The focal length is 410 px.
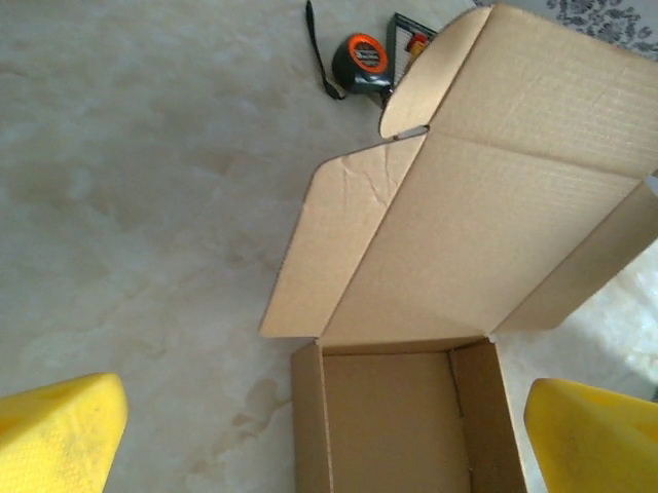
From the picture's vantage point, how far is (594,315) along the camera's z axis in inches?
17.54

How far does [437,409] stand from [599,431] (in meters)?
0.281

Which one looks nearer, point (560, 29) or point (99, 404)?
point (99, 404)

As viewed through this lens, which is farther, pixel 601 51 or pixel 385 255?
pixel 385 255

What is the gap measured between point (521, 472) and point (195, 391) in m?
0.232

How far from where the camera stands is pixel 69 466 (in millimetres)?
76

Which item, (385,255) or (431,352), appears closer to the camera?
(385,255)

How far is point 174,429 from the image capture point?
0.843 ft

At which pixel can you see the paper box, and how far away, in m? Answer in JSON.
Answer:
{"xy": [463, 236], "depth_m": 0.222}

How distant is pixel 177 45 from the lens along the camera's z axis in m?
0.365

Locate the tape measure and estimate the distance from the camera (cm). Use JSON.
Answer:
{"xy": [362, 60], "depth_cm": 40.0}

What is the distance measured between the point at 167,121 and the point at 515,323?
320 mm

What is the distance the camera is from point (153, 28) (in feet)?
1.188

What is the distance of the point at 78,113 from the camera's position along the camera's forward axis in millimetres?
307

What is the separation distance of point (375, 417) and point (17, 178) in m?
0.308

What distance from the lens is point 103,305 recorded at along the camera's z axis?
26.7 centimetres

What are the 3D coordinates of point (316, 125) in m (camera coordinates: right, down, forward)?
(-0.006, -0.121, 0.393)

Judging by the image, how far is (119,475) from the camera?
0.780 ft

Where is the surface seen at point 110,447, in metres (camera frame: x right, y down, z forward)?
(-0.047, 0.044, 0.090)
